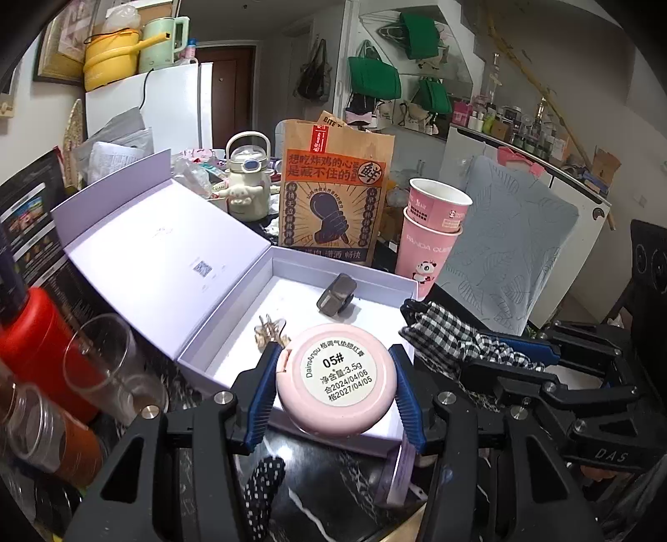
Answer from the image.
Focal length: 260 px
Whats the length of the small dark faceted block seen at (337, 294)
63 millimeters.

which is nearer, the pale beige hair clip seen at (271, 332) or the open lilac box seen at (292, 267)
The pale beige hair clip.

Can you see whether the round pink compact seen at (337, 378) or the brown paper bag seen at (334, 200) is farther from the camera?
The brown paper bag.

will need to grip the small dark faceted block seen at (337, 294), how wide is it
37 millimeters.

